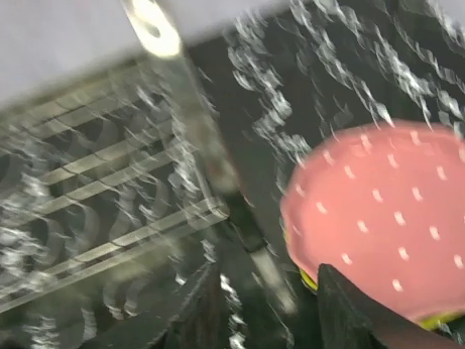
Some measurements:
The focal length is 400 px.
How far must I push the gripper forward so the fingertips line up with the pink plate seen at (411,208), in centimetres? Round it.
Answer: 15 centimetres
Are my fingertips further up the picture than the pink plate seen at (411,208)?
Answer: no
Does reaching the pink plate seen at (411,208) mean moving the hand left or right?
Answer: right
